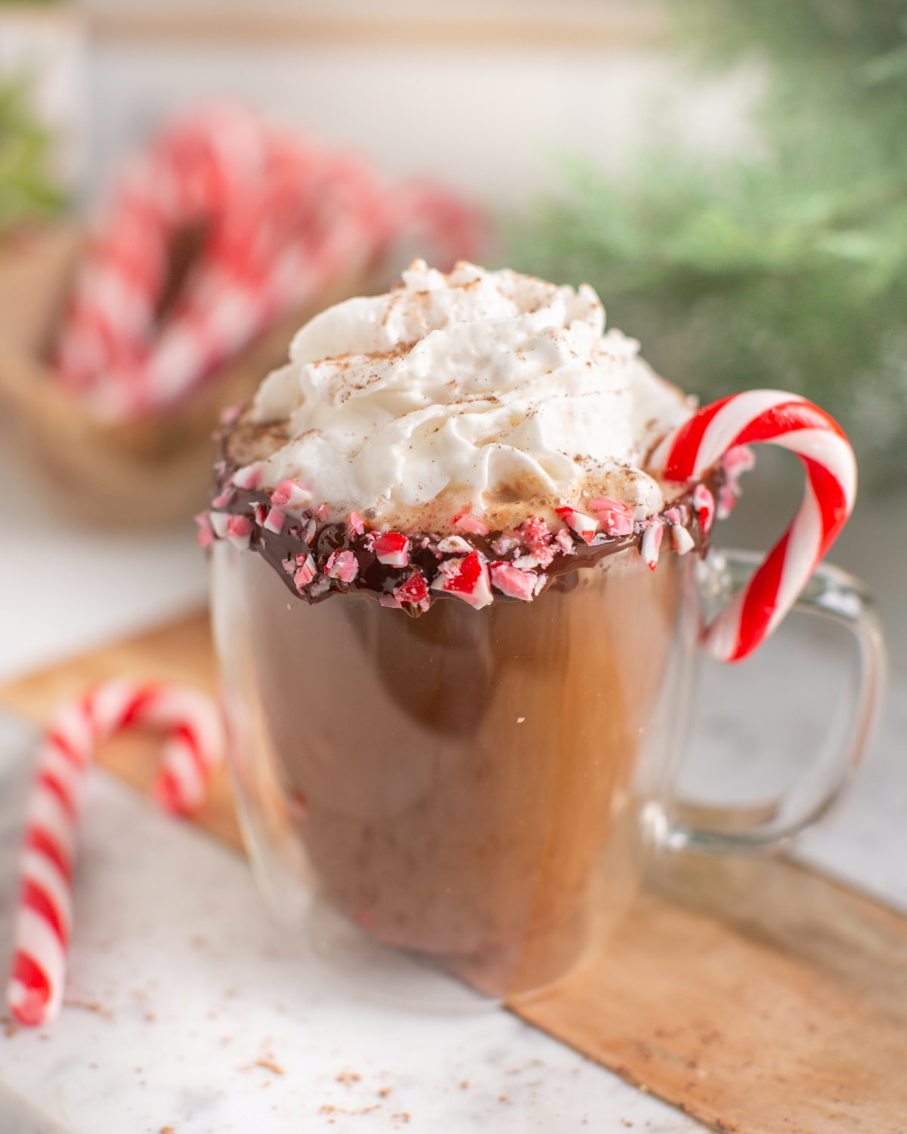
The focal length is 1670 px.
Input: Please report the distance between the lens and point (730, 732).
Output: 392 mm
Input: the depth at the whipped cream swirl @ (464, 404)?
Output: 278 mm
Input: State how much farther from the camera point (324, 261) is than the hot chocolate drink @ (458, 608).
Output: 234 mm
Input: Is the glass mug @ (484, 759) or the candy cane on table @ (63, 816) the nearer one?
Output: the glass mug
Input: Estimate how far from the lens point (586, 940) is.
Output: 317 mm
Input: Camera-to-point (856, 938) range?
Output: 324 mm
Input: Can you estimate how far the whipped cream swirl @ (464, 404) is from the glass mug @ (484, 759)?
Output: 61 mm
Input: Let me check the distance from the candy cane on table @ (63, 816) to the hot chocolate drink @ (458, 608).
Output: 116 mm
